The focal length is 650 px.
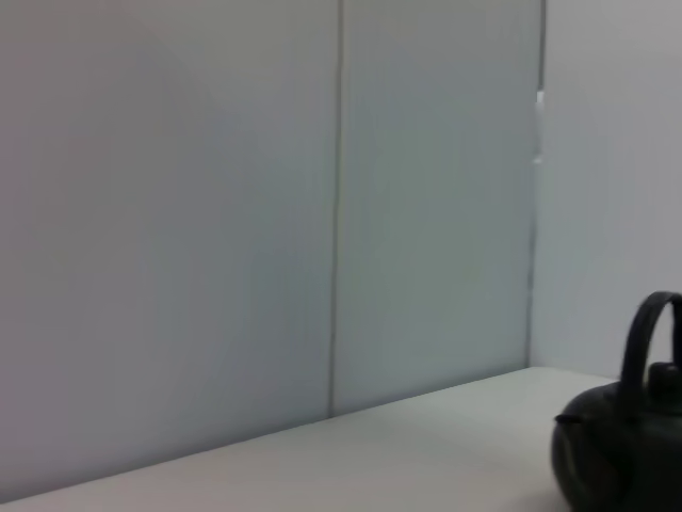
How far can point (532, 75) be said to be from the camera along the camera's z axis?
883 mm

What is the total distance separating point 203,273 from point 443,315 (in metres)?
0.343

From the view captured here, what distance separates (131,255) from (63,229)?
0.053m

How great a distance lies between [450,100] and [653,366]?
1.397ft

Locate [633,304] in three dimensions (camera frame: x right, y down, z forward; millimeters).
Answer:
(378, 58, 827)

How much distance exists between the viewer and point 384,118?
26.44 inches

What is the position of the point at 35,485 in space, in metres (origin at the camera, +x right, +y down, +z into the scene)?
(-0.203, 0.155, 0.447)

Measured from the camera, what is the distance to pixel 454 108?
75.7cm

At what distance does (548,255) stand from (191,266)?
0.555 meters

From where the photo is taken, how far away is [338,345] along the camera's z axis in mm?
645

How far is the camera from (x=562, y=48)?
866mm

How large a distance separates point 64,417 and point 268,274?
0.200 meters

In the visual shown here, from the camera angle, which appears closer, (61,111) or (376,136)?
(61,111)

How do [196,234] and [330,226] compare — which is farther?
[330,226]

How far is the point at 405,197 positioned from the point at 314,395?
0.766 feet

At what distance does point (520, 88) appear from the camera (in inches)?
34.01

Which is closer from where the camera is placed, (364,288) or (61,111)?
(61,111)

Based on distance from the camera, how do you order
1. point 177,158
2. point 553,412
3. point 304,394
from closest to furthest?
1. point 177,158
2. point 304,394
3. point 553,412

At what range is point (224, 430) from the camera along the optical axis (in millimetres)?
554

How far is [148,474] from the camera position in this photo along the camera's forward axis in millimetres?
486

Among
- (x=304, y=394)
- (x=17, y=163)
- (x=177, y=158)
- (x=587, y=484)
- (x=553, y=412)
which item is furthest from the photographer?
(x=553, y=412)

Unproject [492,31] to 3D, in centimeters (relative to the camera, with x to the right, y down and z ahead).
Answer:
(19.6, -28.0, 80.8)

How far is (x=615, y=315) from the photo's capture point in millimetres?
843
